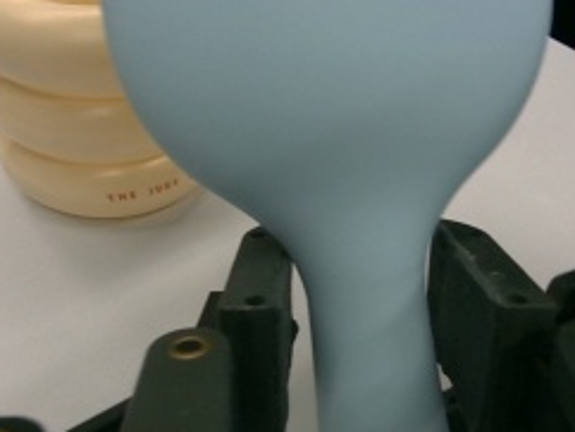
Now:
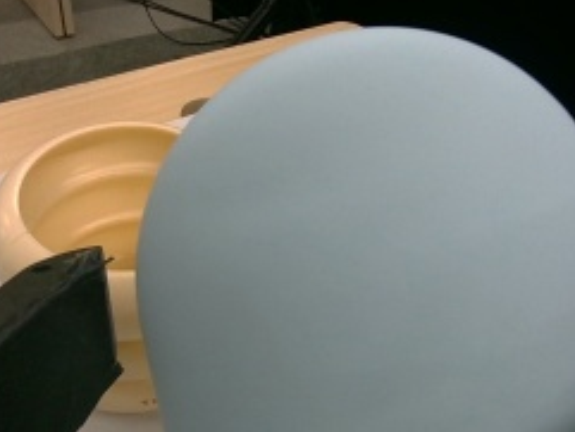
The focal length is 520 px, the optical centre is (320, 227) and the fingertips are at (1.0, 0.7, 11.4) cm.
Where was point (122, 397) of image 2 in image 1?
[85, 190]
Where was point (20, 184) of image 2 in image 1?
out of view
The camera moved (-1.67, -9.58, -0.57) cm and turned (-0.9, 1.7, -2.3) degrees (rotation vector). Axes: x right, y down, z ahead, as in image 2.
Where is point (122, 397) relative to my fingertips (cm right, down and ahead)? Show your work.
Same point in image 1: (85, 190)
Lens distortion: small
Corrected for the turn = (85, 190) rotated by (0.9, -1.7, 2.3) degrees = (68, 171)
Shift in y = 171 - 397 = -226 px
Pixels from centre = 171 - 227 = -56 px
Depth = (focal length * move down - pixels from centre * move ahead) / shift = (520 * (-9.58) - (-56) * (-0.57)) / (-226) = (-4981.6 - 31.92) / (-226) = -5013.52 / (-226) = 22.2 cm
Right of the camera = (x - centre x) * depth / focal length = (122 - 320) * 22.2 / 520 = -8.5 cm
Down from the camera = (y - centre y) * depth / focal length = (397 - 227) * 22.2 / 520 = 7.3 cm
From the fingertips = (right, down, depth) - fingertips = (-8.5, 7.3, 22.2) - (1.0, 0.7, 11.4) = (-9.5, 6.6, 10.8) cm
Between the fingers? no
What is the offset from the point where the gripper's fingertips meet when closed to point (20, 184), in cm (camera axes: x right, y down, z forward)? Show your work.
Same point in image 1: out of view, so can't triangulate
Depth by eye ~ 19.3 cm
Right of the camera = (x - centre x) * depth / focal length = (20 - 320) * 19.3 / 520 = -11.1 cm
Down from the camera = (y - centre y) * depth / focal length = (184 - 227) * 19.3 / 520 = -1.6 cm
From the fingertips = (right, down, depth) - fingertips = (-11.1, -1.6, 19.3) - (1.0, 0.7, 11.4) = (-12.1, -2.3, 7.9) cm
Between the fingers? no
